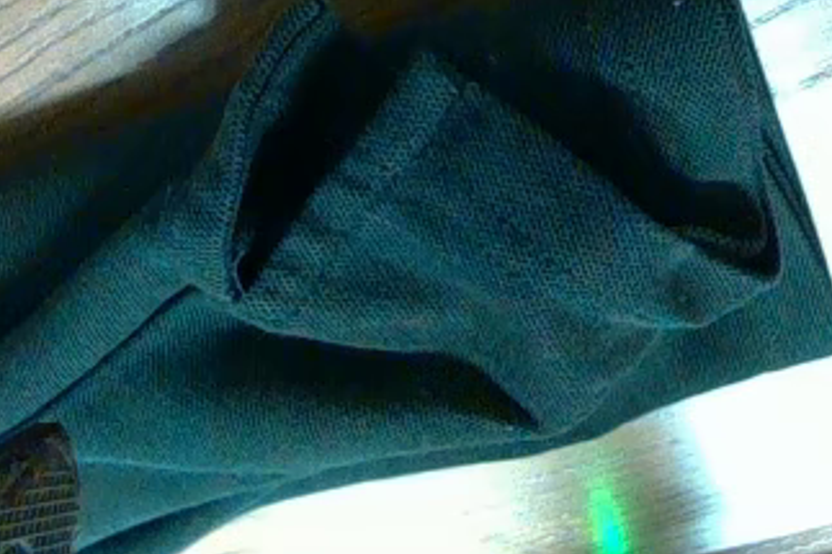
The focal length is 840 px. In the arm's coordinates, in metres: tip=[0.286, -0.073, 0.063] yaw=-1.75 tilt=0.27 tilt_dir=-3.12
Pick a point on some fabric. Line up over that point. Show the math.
Fabric: pixel (395, 271)
Where the gripper would land: (468, 263)
Offset right in the picture ≈ -0.011 m
Offset up in the picture ≈ -0.002 m
Picture right, in the arm's axes = (cos(yaw), sin(yaw)) = (cos(-1.75), sin(-1.75)) = (-0.178, -0.984)
Picture up, in the arm's axes = (-sin(yaw), cos(yaw)) = (0.984, -0.178)
Move = offset right · picture right + offset up · picture up = -0.011 · (-0.178, -0.984) + (-0.002) · (0.984, -0.178) = (0.000, 0.011) m
Goal = tip + move = (0.286, -0.073) + (0.000, 0.011) = (0.286, -0.062) m
Length of the move = √(0.000² + 0.011²) = 0.011 m
Lined up already (within 0.02 m)? 0.011 < 0.02, so yes
